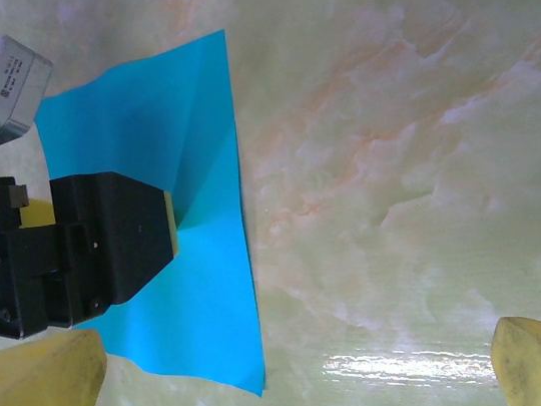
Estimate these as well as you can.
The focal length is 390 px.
| point x=518, y=129 camera depth (centimetres) | 13.3 |
| far object point x=18, y=0 vs point x=390, y=167 | point x=18, y=0 |
| less depth (point x=182, y=179 vs point x=94, y=210) | point x=94, y=210 |
| closest between point x=390, y=303 and point x=457, y=48 | point x=457, y=48 |
